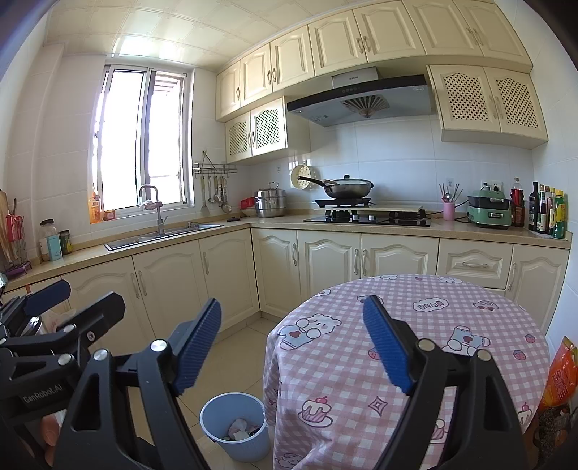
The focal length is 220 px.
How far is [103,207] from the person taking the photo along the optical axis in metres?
1.215

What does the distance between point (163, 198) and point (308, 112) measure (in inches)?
54.75

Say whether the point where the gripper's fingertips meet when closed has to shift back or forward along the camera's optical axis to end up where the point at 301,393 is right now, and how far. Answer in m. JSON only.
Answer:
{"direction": "forward", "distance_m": 0.117}

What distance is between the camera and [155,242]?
102.0cm

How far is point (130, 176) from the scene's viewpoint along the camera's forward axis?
4.618 feet

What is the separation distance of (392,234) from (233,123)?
68.94 inches

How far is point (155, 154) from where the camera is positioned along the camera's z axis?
1.567m

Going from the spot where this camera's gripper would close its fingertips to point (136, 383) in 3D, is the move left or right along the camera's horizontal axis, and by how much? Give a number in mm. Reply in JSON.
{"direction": "left", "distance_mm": 64}

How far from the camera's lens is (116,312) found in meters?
0.098

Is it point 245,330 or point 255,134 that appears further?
point 255,134

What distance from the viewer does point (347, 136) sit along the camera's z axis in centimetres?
158.3

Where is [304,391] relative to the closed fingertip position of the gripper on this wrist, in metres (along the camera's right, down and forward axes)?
(0.017, 0.162, 0.119)

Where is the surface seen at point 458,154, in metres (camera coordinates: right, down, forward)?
(1.129, -0.590, 1.108)

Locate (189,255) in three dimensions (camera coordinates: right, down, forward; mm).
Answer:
(-590, 77, 1201)

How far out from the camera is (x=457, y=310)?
1.215ft

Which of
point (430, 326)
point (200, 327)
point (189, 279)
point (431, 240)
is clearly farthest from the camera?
point (189, 279)

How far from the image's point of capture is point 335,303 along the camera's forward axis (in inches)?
19.72

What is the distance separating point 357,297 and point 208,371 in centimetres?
108.9

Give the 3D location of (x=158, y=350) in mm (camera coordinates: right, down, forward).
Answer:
(-54, 44, 71)

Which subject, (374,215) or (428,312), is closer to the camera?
(428,312)

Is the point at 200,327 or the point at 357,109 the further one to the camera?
the point at 357,109

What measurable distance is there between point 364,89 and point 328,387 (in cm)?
130.2

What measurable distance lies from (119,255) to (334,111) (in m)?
1.567

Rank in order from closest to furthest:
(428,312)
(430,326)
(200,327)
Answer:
(200,327)
(430,326)
(428,312)

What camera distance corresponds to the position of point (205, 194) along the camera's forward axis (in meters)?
1.875

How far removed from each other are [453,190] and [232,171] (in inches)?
75.74

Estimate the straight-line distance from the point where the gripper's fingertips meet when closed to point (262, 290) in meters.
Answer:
1.581
